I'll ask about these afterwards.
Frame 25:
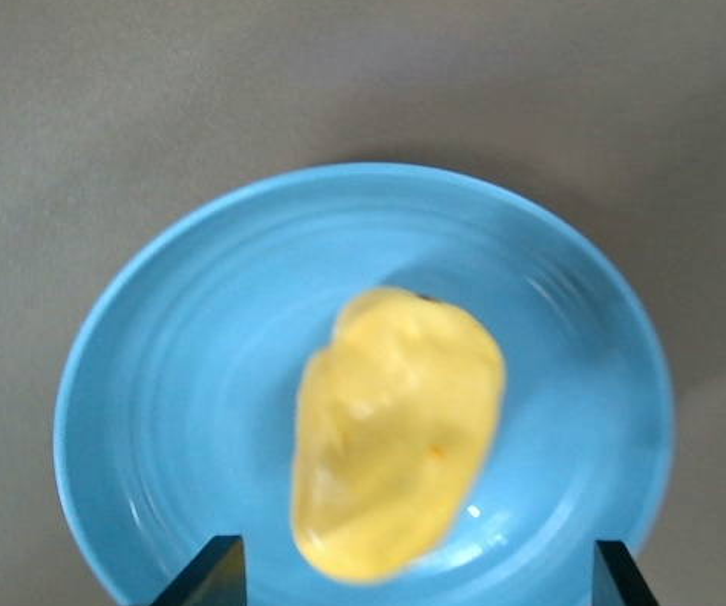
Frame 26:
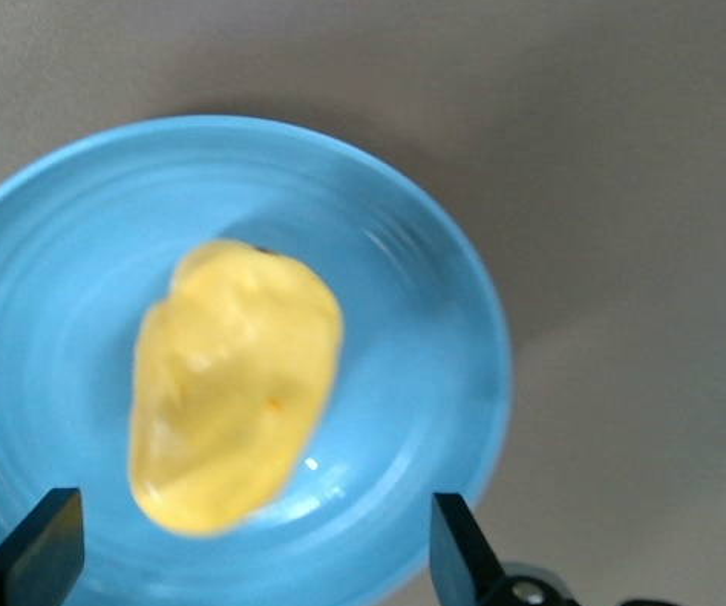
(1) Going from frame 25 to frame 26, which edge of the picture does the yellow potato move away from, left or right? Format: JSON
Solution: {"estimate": "right"}
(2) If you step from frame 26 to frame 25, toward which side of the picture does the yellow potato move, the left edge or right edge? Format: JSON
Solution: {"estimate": "right edge"}
